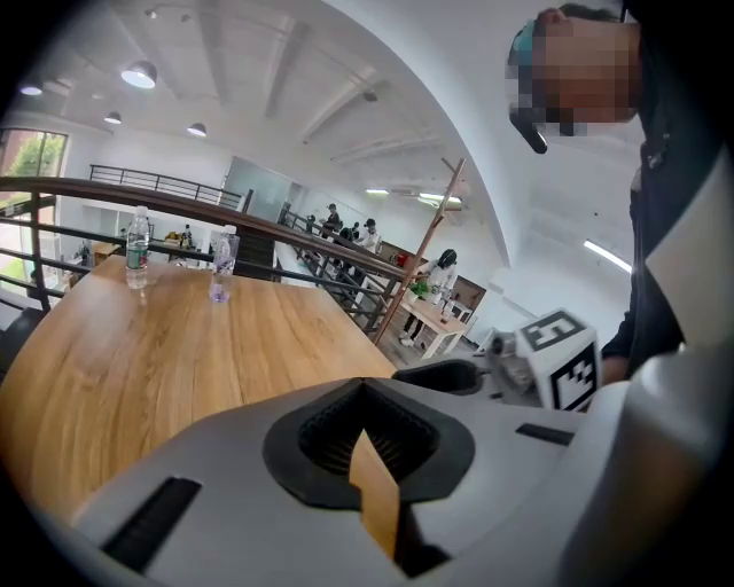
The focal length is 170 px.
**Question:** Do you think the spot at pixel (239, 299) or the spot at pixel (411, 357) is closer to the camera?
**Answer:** spot at pixel (239, 299)

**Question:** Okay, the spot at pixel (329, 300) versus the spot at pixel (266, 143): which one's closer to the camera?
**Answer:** spot at pixel (329, 300)

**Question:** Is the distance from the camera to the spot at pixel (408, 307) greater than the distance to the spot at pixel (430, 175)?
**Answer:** No.

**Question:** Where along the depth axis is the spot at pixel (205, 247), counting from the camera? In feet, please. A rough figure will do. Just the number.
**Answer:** 13

